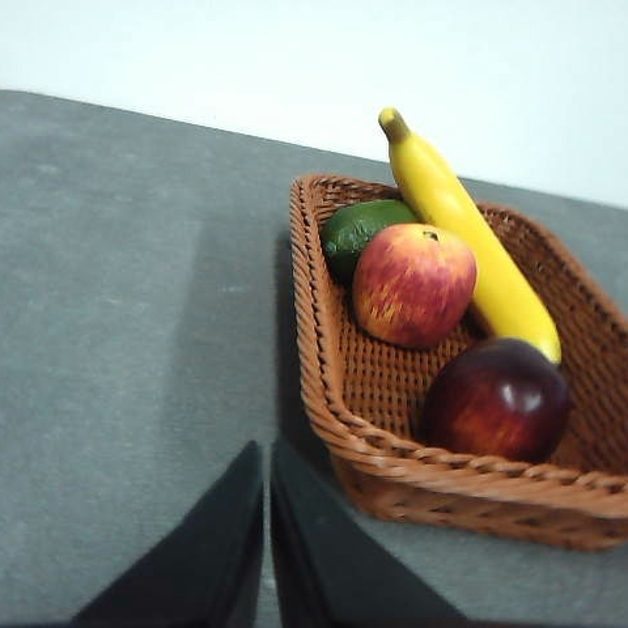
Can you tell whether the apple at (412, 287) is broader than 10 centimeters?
No
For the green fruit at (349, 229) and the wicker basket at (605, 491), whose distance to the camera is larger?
The green fruit
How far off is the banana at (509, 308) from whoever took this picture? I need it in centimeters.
36.2 centimeters
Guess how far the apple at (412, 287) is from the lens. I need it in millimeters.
328 millimeters
